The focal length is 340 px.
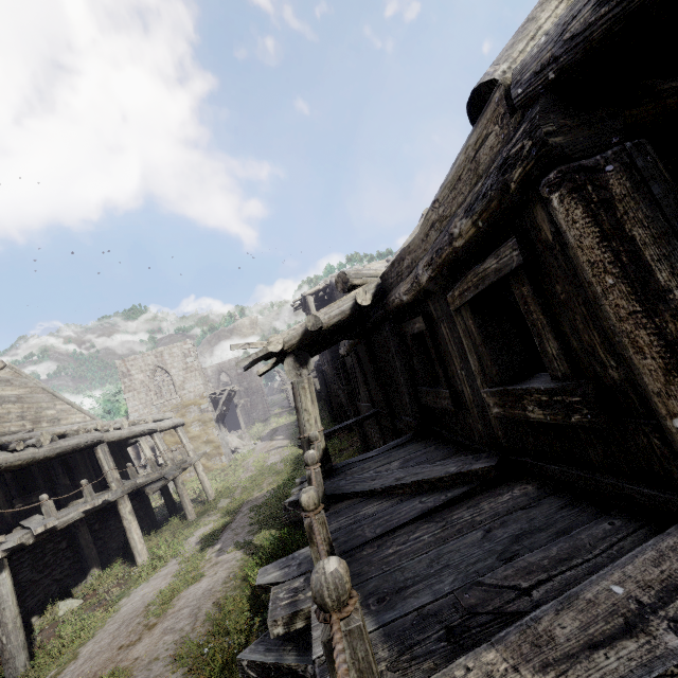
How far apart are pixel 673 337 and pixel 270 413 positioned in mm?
54061

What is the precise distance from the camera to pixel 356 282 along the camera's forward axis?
6828 mm

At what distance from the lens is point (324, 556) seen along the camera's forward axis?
2244 mm

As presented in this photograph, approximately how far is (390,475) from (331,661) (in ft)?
10.4

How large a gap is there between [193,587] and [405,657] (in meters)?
8.61

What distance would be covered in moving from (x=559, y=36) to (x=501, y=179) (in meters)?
0.78

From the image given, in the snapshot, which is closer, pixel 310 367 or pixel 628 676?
pixel 628 676

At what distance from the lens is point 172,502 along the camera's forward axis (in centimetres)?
1922

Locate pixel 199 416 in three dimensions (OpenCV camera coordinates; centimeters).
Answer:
(-1174, 656, 2858)

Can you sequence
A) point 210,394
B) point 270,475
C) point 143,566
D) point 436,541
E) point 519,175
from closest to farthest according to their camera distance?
point 519,175, point 436,541, point 143,566, point 270,475, point 210,394

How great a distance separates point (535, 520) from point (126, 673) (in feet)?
24.3

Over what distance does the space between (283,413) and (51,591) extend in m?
39.4

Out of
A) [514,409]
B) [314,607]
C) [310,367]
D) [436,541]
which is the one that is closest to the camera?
[314,607]

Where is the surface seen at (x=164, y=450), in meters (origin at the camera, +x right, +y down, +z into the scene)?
(-8.63, 5.53, 16.78)

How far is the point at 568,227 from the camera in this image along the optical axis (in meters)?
2.01

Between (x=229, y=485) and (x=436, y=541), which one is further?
(x=229, y=485)

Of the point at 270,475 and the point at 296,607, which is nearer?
the point at 296,607

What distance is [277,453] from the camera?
25.4m

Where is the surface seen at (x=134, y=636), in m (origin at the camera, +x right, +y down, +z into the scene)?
(-4.23, 6.13, 6.99)

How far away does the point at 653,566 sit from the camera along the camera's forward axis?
1715 millimetres

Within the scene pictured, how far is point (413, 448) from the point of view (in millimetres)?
5680

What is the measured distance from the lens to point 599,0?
5.35ft

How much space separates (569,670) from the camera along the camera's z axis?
1453 millimetres
